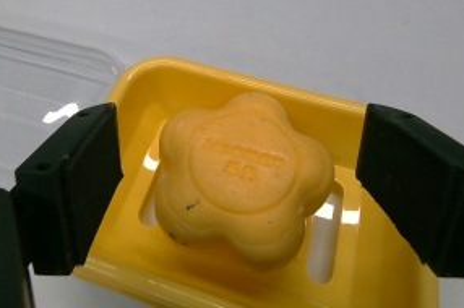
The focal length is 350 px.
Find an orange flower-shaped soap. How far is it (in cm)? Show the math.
Pixel: (244, 177)
Edge pixels: (159, 152), (327, 195)
Apparent span = √((327 - 159)² + (195 - 152)²) = 173 px
True span ≈ 6.0 cm
Distance from the camera = focal length · true span / apparent span = 350 · 6.0 / 173 = 12.1 cm
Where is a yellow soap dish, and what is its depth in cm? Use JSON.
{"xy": [198, 85], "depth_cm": 15.5}
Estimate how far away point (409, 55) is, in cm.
20.3
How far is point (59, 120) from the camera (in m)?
0.180
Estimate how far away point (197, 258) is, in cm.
13.9
